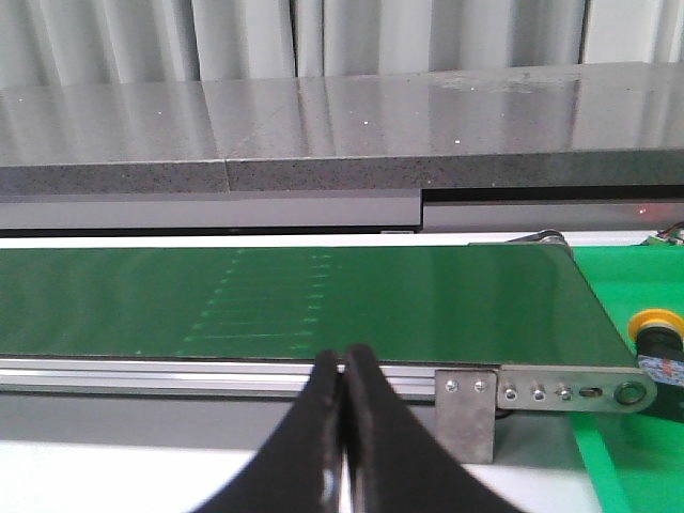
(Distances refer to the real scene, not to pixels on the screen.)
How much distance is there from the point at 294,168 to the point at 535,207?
0.909ft

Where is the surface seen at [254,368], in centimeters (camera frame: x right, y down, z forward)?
(-5.0, 7.4, 31.4)

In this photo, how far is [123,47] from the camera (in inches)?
46.84

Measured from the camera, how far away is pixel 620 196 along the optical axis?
58.9 centimetres

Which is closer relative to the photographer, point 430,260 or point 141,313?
point 141,313

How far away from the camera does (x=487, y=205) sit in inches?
23.81

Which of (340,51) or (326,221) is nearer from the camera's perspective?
(326,221)

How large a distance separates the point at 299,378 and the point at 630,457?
202 millimetres

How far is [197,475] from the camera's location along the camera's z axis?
1.078 ft

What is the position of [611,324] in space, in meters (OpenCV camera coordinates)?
(0.167, 0.049, 0.325)

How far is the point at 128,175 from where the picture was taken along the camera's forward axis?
0.62m

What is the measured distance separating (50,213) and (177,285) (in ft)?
1.21

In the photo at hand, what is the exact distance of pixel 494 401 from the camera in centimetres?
29.9

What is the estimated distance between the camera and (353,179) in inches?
23.31

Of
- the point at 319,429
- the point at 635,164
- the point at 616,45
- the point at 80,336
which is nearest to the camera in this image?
the point at 319,429

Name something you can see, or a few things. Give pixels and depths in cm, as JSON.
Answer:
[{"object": "metal bracket", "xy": [470, 410], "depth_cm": 30.4}, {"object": "green tray", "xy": [631, 461], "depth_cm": 31.4}, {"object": "button", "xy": [657, 340], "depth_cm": 36.5}, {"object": "green conveyor belt", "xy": [290, 300], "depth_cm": 37.1}]

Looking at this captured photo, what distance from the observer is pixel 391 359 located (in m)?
0.31

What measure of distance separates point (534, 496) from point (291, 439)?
0.908ft
